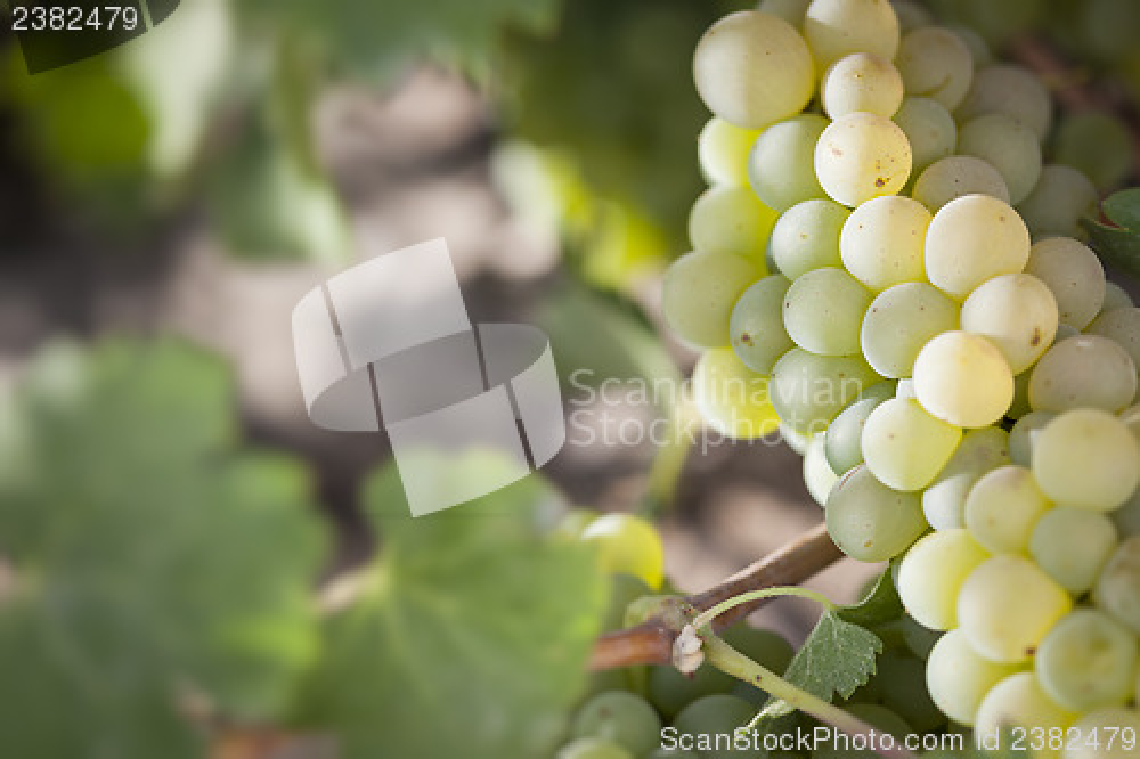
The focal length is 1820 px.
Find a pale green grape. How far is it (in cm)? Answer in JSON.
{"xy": [753, 69], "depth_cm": 23.3}
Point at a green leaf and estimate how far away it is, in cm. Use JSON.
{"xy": [831, 662], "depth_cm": 22.2}
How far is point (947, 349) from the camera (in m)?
0.21
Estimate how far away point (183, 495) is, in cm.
18.7
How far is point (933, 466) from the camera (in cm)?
21.2
